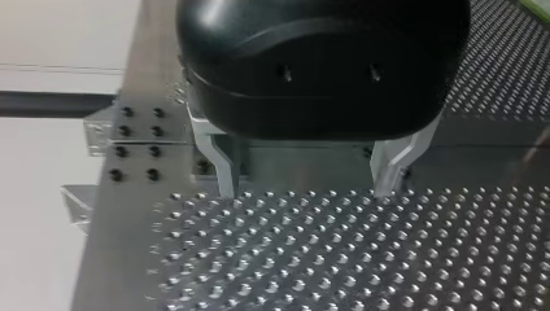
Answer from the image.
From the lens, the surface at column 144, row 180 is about 34 cm away.
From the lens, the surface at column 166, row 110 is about 42 cm away.
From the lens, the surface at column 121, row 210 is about 32 cm away.
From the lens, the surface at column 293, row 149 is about 40 cm away.
